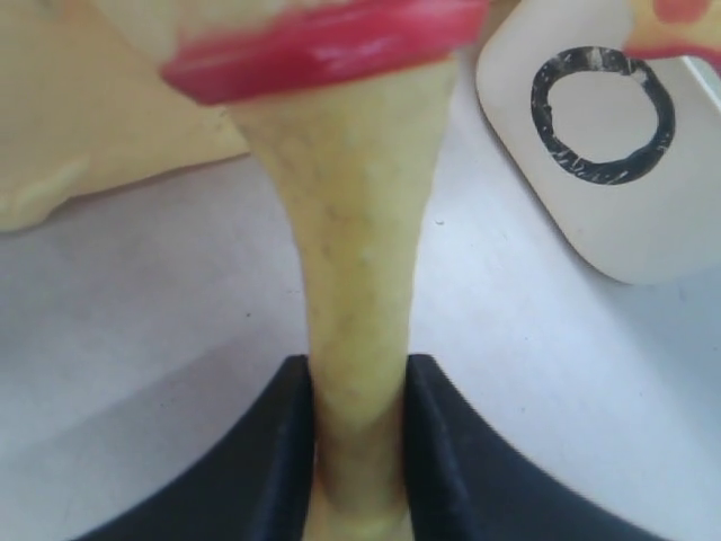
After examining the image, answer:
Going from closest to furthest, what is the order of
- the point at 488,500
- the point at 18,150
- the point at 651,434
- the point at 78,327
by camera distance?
the point at 488,500 < the point at 18,150 < the point at 78,327 < the point at 651,434

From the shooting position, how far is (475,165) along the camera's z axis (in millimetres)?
269

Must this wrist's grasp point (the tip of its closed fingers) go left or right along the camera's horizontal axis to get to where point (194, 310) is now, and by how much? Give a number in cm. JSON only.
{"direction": "left", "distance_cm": 5.1}

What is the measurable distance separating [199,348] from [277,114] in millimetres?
111

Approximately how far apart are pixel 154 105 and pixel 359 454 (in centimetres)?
10.6

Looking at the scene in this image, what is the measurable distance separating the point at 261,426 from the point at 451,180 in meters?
0.192

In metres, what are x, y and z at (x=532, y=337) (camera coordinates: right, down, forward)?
(0.074, 0.038, 0.239)

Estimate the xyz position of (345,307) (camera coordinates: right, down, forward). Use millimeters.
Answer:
(-2, 10, 91)

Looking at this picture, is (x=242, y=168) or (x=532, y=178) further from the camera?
(x=532, y=178)

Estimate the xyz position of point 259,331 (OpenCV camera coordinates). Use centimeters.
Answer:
(-3.2, 2.7, 18.0)

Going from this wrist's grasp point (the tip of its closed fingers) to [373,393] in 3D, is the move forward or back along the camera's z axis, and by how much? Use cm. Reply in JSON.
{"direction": "back", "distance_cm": 2.3}

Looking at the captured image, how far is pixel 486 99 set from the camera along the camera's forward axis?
27.1cm

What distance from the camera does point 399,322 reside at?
0.097 metres

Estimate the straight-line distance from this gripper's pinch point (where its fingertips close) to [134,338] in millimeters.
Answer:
76

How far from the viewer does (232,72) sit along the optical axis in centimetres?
7.2

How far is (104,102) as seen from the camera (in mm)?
137

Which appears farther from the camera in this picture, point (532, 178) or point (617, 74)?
point (532, 178)

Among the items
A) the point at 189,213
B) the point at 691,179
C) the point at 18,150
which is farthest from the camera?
the point at 691,179

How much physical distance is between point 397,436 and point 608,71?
0.194 m

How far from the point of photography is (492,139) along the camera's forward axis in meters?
0.283

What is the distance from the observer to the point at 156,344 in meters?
0.163

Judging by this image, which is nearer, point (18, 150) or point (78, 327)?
point (18, 150)

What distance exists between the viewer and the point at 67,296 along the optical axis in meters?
0.157

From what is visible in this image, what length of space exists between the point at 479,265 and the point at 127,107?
0.155m

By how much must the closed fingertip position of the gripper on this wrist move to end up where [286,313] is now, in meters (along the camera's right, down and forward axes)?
(-0.024, -0.010, 0.067)

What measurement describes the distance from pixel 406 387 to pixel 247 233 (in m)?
0.108

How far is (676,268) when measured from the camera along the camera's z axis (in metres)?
0.258
